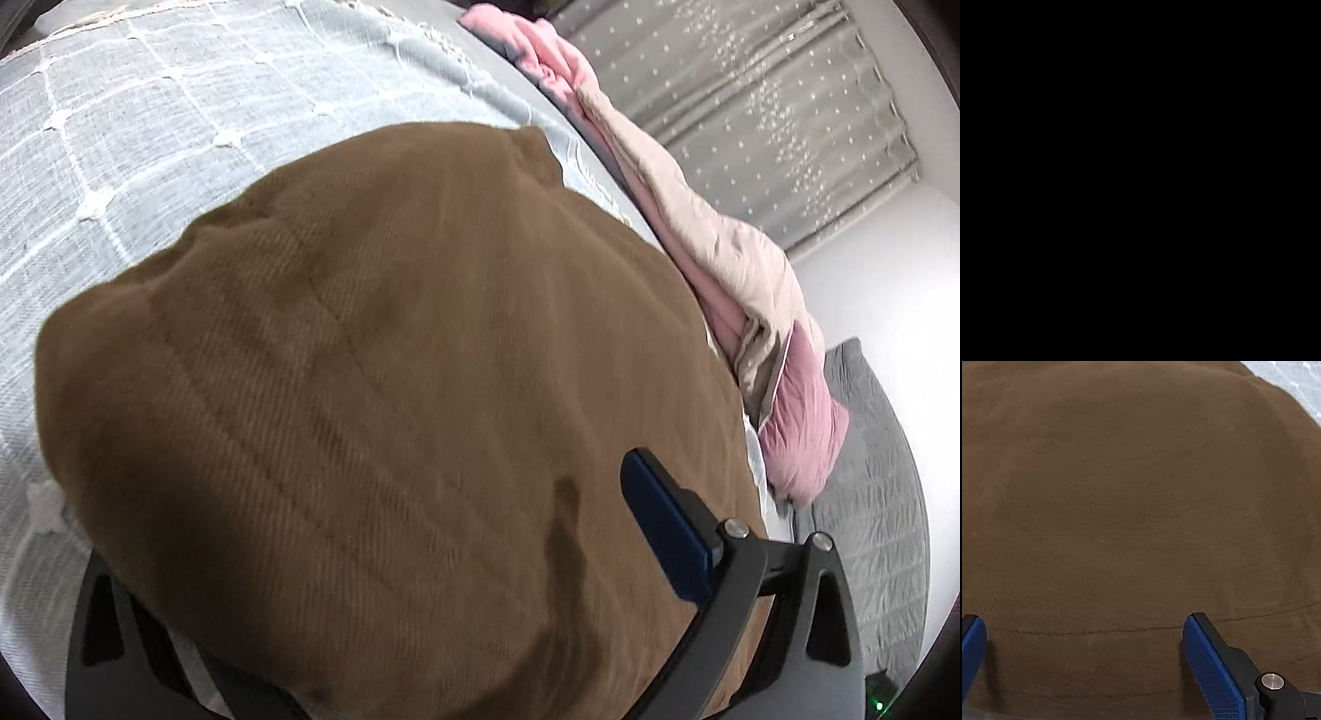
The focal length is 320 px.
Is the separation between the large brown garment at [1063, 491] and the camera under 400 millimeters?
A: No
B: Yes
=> B
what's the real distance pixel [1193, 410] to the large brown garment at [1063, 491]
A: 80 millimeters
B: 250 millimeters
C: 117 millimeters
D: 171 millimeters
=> C
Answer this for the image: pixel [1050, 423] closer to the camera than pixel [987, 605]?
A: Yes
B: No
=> B
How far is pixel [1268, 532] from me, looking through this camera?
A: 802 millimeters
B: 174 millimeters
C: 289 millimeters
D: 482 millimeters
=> B
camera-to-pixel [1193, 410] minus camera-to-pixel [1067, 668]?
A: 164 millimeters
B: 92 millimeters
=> B
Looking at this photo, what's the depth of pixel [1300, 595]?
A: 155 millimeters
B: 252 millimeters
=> A
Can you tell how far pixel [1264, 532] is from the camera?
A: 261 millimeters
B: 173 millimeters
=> B
